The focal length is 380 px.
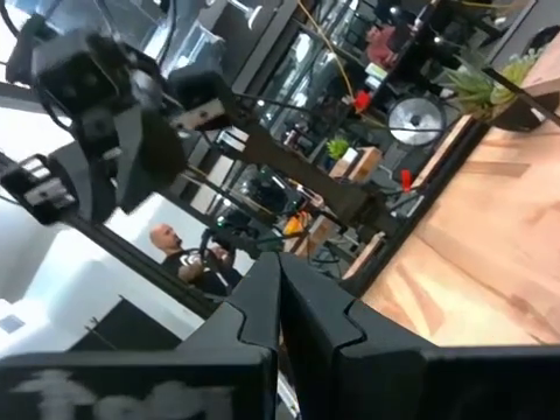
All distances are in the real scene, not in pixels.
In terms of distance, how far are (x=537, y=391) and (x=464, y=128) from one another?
818mm

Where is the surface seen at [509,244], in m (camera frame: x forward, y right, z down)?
(0.468, 0.269, 0.040)

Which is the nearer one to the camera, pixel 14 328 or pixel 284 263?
pixel 284 263

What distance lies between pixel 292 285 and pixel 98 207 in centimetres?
20.1

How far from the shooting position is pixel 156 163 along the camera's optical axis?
0.265 m

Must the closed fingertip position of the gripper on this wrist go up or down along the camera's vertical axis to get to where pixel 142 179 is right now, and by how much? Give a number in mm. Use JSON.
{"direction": "up", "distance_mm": 39}

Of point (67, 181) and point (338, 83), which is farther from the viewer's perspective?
point (338, 83)

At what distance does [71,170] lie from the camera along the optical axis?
255mm

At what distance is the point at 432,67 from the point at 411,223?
408.1 cm

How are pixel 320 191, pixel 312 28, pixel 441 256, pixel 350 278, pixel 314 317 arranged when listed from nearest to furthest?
pixel 314 317
pixel 441 256
pixel 320 191
pixel 350 278
pixel 312 28

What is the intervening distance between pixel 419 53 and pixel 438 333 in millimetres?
4385

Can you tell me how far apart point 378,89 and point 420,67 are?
51.3cm

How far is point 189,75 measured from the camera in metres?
0.279

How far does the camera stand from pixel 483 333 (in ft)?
1.356

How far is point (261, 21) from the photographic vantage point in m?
4.275

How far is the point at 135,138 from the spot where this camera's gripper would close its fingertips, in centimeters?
18.8

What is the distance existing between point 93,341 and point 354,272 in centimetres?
343.3

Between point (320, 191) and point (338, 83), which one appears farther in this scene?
point (338, 83)

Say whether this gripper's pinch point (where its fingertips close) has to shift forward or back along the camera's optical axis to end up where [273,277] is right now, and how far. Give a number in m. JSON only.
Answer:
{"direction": "back", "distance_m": 0.022}

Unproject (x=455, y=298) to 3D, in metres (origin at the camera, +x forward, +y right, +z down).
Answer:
(0.495, 0.220, 0.111)

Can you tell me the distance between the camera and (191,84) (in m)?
0.280

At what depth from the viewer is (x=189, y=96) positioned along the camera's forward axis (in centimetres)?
28.3

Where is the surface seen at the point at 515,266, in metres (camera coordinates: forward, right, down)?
(0.435, 0.256, 0.062)

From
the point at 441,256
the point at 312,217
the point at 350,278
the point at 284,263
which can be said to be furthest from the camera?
the point at 312,217

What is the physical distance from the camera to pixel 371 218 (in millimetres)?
774

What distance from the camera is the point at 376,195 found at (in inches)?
30.01

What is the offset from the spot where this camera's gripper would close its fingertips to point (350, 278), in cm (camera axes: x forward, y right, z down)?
(71.5, 14.7, 12.6)
